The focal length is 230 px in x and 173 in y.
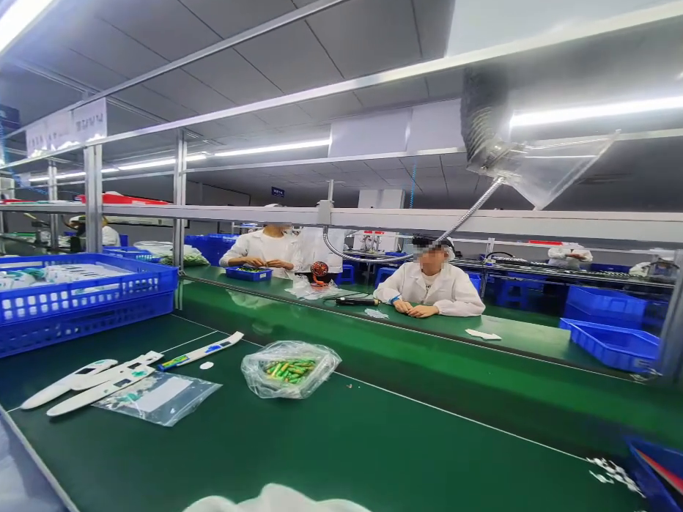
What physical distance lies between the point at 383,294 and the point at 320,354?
0.686m

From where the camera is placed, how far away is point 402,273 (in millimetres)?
1244

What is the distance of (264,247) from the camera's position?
5.392 ft

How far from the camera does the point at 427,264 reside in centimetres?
112.9

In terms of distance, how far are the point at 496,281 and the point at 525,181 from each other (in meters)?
3.980

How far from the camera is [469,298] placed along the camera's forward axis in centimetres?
102.7

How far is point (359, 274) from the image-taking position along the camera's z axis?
17.478 ft

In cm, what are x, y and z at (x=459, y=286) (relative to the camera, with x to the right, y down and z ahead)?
(57.5, 19.8, 107.5)

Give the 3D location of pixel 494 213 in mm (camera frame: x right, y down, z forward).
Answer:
(276, -101, 391)

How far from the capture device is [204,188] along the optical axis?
21.418ft

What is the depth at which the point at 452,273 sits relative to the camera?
1124 mm

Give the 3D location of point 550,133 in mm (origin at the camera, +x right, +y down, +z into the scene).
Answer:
(623, -482, 630)

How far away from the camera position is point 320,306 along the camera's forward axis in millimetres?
1016

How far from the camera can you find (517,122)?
0.615 meters

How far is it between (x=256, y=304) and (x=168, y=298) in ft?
3.568
